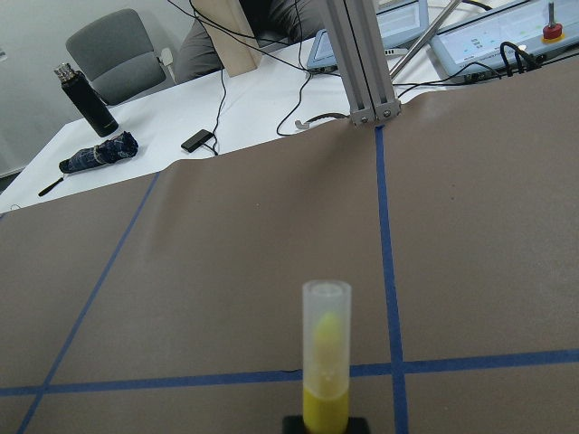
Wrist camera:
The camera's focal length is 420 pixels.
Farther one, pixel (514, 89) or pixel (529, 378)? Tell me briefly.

Farther: pixel (514, 89)

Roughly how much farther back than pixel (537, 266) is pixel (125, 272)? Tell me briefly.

Something like 21.9 centimetres.

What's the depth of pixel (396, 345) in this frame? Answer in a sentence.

It's 35.7 centimetres away.

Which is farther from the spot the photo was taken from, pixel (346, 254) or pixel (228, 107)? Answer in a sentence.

Pixel (228, 107) is the more distant one.

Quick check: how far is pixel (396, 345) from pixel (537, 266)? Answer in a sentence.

My estimate is 14.0 centimetres.

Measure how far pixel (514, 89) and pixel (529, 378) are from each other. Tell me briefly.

Looks like 38.6 centimetres.

